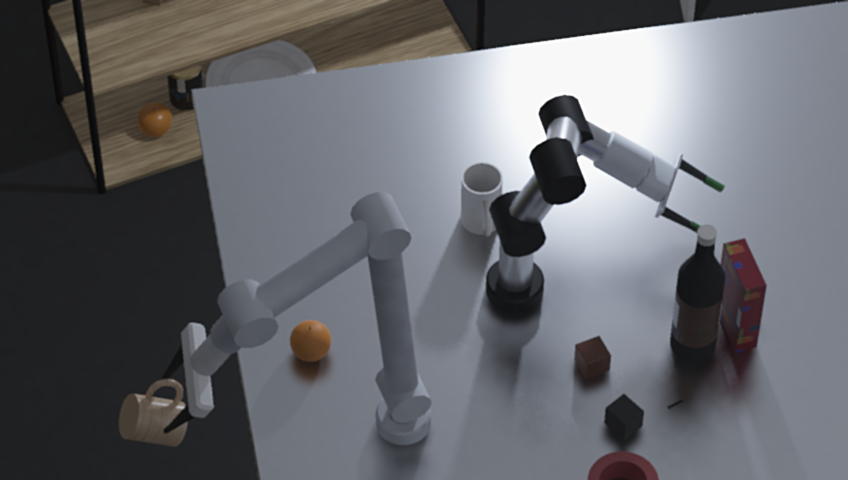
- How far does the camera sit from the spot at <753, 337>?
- 4.87 m.
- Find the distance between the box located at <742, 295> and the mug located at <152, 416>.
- Estimated: 0.98 m.
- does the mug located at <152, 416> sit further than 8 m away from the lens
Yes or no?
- No.
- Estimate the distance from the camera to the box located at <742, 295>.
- 4.77 m, roughly.
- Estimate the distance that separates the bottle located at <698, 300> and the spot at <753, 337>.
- Roughly 0.17 m in a straight line.
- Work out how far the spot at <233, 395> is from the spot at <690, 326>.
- approx 1.36 m
